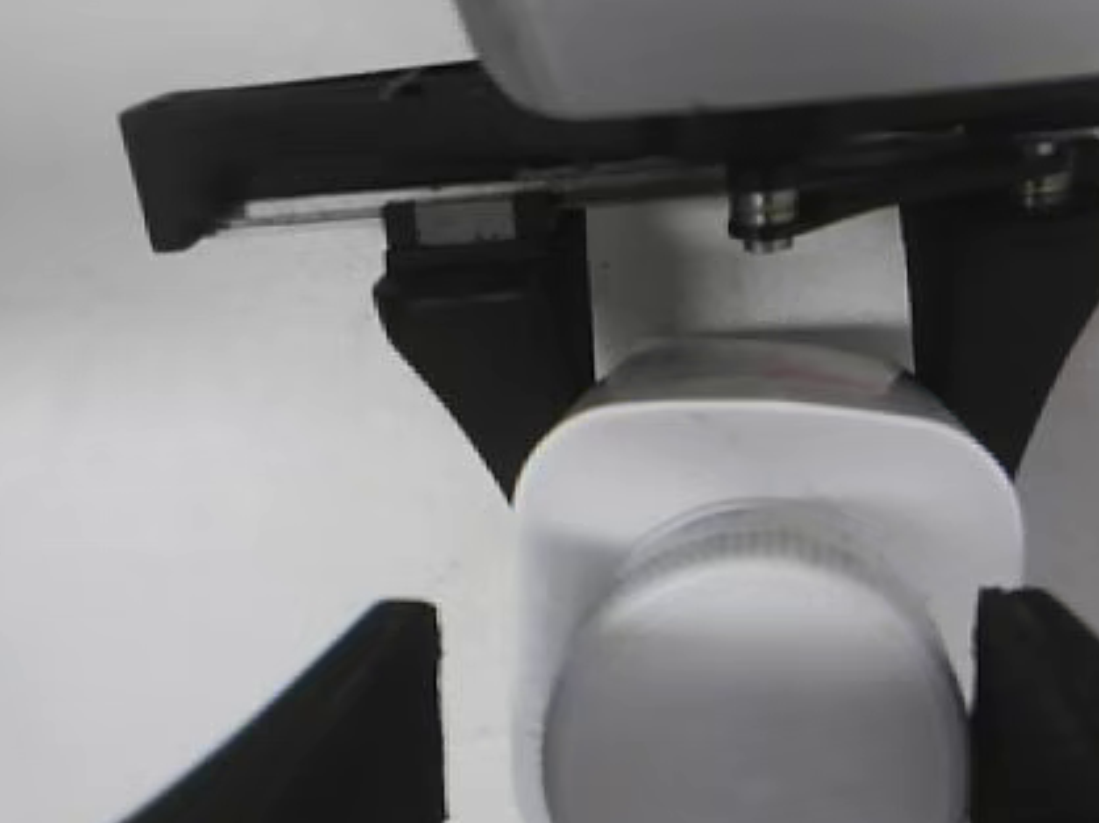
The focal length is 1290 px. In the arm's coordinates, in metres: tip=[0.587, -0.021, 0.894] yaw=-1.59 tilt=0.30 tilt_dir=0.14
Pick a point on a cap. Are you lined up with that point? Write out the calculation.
Cap: pixel (753, 737)
Going straight down, the gripper lands at: (708, 693)
Gap right in the image: about 0.004 m
Gap up in the image: about 0.000 m
Image right, in the arm's axes = (cos(yaw), sin(yaw)) = (cos(-1.59), sin(-1.59)) = (-0.019, -1.000)
Image up, in the arm's axes = (-sin(yaw), cos(yaw)) = (1.000, -0.019)
Move = gap right * image right + gap up * image up = 0.004 * (-0.019, -1.000) + 0.000 * (1.000, -0.019) = (0.000, -0.004) m
New position = tip + move = (0.587, -0.021) + (0.000, -0.004) = (0.587, -0.025) m
Length of the move = sqrt(0.000^2 + (-0.004)^2) = 0.004 m
Lined up (within 0.02 m)? 0.004 < 0.02, so yes
